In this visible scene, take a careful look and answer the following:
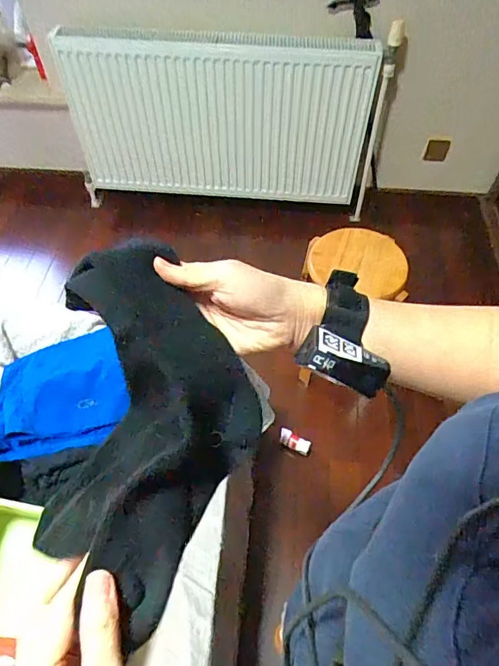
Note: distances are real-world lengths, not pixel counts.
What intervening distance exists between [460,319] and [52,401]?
63.1 centimetres

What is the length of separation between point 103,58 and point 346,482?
4.684 feet

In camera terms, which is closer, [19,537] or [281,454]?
[19,537]

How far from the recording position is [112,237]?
2.098 metres

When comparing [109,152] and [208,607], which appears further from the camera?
[109,152]

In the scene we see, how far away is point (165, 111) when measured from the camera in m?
1.535

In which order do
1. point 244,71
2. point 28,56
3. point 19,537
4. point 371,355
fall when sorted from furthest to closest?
point 28,56 → point 244,71 → point 19,537 → point 371,355

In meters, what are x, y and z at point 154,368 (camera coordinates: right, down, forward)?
(-0.066, 0.025, 0.328)

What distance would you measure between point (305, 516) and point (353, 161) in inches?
49.64

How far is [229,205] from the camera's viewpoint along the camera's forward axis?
6.104 ft

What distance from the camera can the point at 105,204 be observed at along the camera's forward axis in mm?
1911

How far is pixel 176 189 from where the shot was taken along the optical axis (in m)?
1.782

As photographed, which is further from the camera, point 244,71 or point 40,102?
point 40,102

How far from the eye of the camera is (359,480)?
1.402 m

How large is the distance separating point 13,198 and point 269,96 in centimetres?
111.4

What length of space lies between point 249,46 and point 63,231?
117.1cm

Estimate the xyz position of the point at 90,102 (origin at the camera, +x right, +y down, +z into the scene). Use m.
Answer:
(-0.506, -0.732, 1.494)

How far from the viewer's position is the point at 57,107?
1.557 m

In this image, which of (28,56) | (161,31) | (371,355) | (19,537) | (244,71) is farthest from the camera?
(28,56)

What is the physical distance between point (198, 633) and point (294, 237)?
5.122ft

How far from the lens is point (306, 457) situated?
55.27 inches

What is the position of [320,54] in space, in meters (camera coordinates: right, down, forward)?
(0.198, -0.770, 1.301)

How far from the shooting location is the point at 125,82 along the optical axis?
143.7 centimetres
